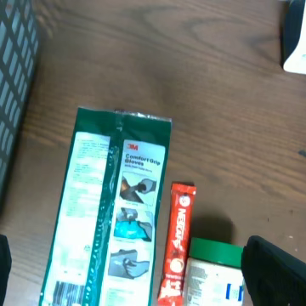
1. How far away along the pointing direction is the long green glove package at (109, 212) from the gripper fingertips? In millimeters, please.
219 millimeters ahead.
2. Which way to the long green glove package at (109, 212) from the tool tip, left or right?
Pretty sure it's left.
